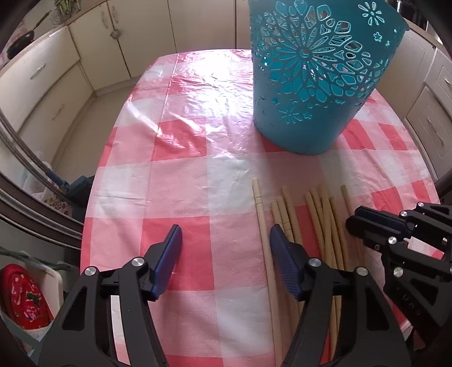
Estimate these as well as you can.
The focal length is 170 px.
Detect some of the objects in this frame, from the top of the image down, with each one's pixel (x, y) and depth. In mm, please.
1. wooden chopstick: [316, 197]; 135 mm
2. wooden chopstick: [314, 217]; 125 mm
3. wooden chopstick: [287, 227]; 123 mm
4. wooden chopstick: [296, 231]; 120 mm
5. wooden chopstick: [344, 246]; 112 mm
6. wooden chopstick: [330, 260]; 106 mm
7. wooden chopstick: [271, 281]; 106 mm
8. wooden chopstick: [293, 304]; 95 mm

